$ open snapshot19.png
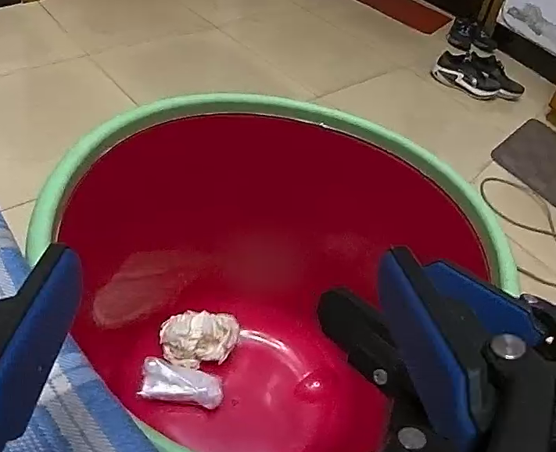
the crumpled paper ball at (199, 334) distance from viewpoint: 40.8 centimetres
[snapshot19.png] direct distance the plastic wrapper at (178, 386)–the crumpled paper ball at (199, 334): 4.9 centimetres
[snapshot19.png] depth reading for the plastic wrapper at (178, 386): 39.0 centimetres
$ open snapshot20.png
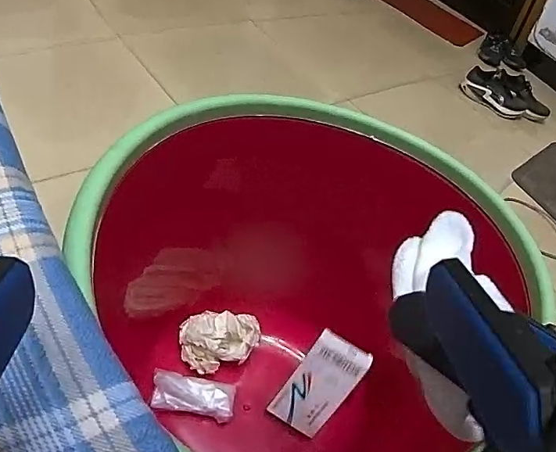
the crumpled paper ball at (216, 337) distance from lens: 39.9 centimetres
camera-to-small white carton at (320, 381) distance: 38.5 centimetres
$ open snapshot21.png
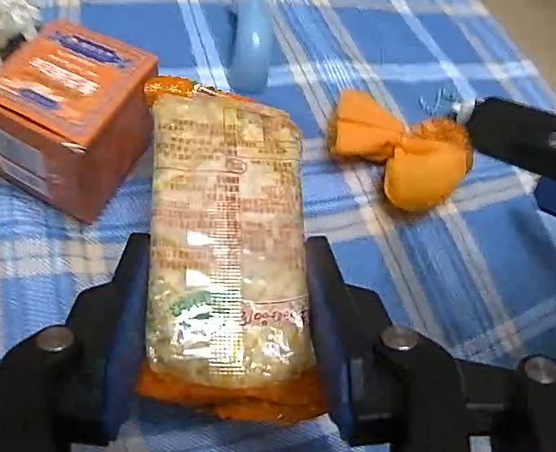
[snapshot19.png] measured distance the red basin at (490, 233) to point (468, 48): 198.8 centimetres
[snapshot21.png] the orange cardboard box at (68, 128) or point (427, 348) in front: point (427, 348)
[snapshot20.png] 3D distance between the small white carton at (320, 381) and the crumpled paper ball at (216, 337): 9.3 centimetres
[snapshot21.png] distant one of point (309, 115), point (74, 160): point (309, 115)
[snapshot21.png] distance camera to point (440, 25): 29.8 centimetres
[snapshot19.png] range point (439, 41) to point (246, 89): 112.5 centimetres
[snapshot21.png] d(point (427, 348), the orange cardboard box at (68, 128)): 10.7 centimetres
